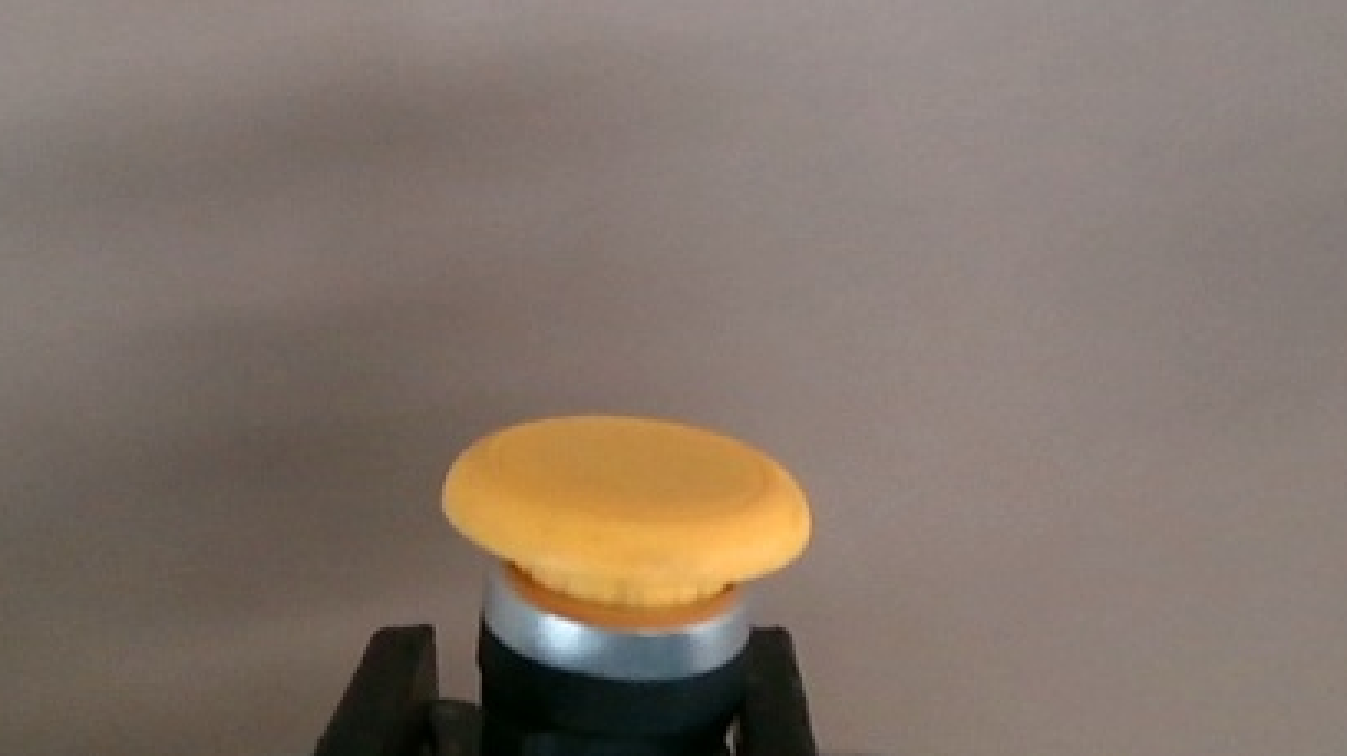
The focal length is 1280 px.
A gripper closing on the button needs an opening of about 4 cm.
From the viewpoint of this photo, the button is 14 cm away.
